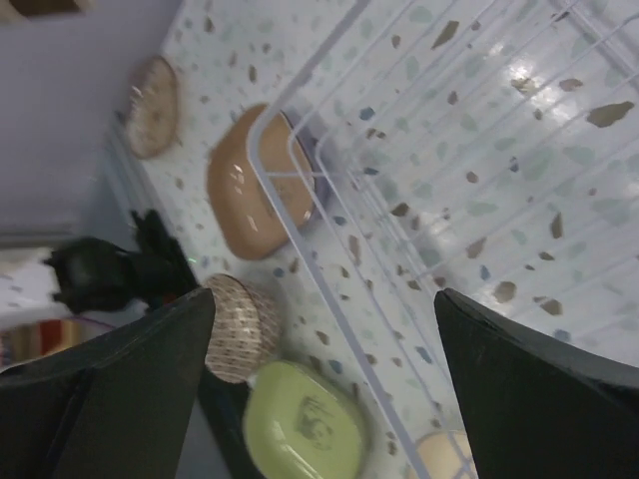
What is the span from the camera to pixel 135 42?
0.57 m

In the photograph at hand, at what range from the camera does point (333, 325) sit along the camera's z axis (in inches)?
15.90

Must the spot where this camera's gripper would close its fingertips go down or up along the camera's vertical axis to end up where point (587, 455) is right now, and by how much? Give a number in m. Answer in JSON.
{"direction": "down", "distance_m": 0.017}

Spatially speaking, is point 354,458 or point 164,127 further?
point 164,127

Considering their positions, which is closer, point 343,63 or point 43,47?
point 343,63

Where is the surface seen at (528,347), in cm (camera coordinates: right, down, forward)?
(4.4, 2.2, 8.5)

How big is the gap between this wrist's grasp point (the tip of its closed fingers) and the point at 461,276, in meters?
0.20

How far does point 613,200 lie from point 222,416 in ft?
1.63

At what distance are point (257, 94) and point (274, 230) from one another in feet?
0.53

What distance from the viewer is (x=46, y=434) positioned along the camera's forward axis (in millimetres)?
62

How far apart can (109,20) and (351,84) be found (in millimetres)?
389

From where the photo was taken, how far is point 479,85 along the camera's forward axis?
0.30m

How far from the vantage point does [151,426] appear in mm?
97

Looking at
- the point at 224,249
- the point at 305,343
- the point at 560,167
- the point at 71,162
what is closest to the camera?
the point at 560,167

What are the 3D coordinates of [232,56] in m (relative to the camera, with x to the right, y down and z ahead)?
(-0.116, -0.231, 0.476)

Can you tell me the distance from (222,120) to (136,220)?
9.25 inches

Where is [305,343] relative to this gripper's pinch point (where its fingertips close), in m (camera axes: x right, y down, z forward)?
(-0.023, 0.089, 0.280)

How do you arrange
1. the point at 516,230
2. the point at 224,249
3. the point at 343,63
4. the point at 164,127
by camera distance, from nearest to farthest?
1. the point at 516,230
2. the point at 343,63
3. the point at 224,249
4. the point at 164,127

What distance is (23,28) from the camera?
48.8 cm

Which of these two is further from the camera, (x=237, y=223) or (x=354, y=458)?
(x=237, y=223)

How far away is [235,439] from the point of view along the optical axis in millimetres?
507

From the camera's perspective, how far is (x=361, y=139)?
370 mm

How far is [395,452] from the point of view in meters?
0.37

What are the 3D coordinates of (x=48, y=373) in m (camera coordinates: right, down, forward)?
(-0.048, 0.022, 0.067)

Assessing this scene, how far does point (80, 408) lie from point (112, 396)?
1.0 cm

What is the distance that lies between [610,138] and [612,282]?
95 millimetres

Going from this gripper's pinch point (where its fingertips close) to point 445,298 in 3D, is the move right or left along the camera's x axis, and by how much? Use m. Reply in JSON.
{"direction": "right", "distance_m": 0.043}
